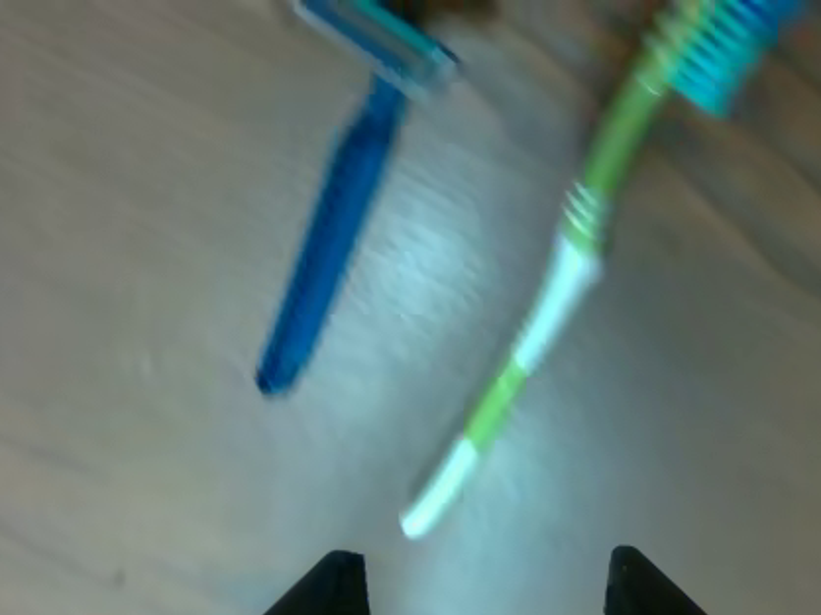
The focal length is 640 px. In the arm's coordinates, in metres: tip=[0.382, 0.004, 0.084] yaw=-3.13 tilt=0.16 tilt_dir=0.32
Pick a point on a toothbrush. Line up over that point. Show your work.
Toothbrush: pixel (545, 336)
Spot straight below the gripper: (519, 315)
Error right in the picture ~ 0.007 m
Error up in the picture ~ 0.000 m
Picture right, in the arm's axes = (cos(yaw), sin(yaw)) = (cos(-3.13), sin(-3.13)) = (-1.000, -0.012)
Picture up, in the arm's axes = (-sin(yaw), cos(yaw)) = (0.012, -1.000)
Move = error right * picture right + error up * picture up = 0.007 * (-1.000, -0.012) + 0.000 * (0.012, -1.000) = (-0.007, 0.000) m
New position = tip + move = (0.382, 0.004) + (-0.007, 0.000) = (0.375, 0.004) m
Distance to move = sqrt((-0.007)**2 + 0.000**2) = 0.007 m
Already lined up (within 0.02 m)? 0.007 < 0.02, so yes
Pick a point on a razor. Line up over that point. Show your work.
Razor: pixel (334, 234)
Spot straight below the gripper: (519, 315)
Error right in the picture ~ -0.051 m
Error up in the picture ~ 0.021 m
Picture right, in the arm's axes = (cos(yaw), sin(yaw)) = (cos(-3.13), sin(-3.13)) = (-1.000, -0.012)
Picture up, in the arm's axes = (-sin(yaw), cos(yaw)) = (0.012, -1.000)
Move = error right * picture right + error up * picture up = -0.051 * (-1.000, -0.012) + 0.021 * (0.012, -1.000) = (0.051, -0.020) m
New position = tip + move = (0.382, 0.004) + (0.051, -0.020) = (0.433, -0.016) m
Distance to move = sqrt(0.051**2 + (-0.020)**2) = 0.055 m
Already lined up (within 0.02 m)? 0.055 >= 0.02, so no
